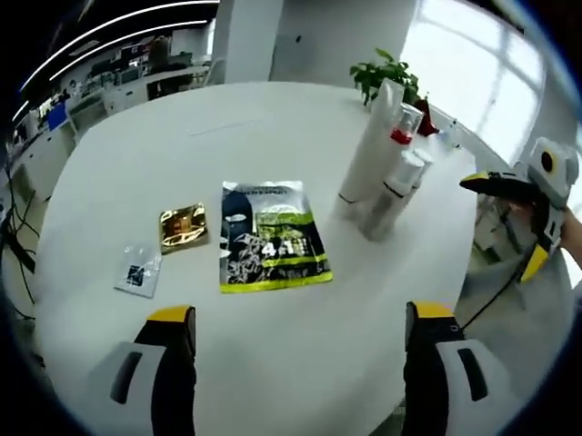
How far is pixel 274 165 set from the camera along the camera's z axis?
12.71 inches

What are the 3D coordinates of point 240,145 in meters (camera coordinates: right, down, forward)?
(-0.109, -0.143, 0.354)

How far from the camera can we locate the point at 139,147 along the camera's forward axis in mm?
315

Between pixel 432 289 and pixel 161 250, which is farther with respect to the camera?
pixel 432 289

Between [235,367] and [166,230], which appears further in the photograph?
[166,230]

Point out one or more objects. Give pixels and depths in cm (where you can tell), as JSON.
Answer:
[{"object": "green-and-black sachet", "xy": [268, 238], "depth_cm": 22.1}, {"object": "green plant", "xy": [386, 73], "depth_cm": 62.8}, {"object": "small gold sachet", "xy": [182, 227], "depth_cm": 21.0}, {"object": "small clear packet", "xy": [136, 272]}, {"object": "white round table", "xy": [136, 136]}]

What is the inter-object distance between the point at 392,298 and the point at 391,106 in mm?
211

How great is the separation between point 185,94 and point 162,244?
78.9 cm

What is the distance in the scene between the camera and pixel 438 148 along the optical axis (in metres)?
0.703

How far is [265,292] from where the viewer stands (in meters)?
0.182

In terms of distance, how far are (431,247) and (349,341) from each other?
0.212 meters

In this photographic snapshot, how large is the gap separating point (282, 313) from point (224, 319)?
0.056 meters

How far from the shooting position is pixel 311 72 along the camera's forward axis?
2.445m

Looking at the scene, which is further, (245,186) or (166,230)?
(245,186)

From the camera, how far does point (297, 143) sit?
390mm

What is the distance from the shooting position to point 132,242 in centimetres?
17.9

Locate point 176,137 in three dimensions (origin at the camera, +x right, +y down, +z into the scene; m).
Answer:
(-0.271, -0.184, 0.353)
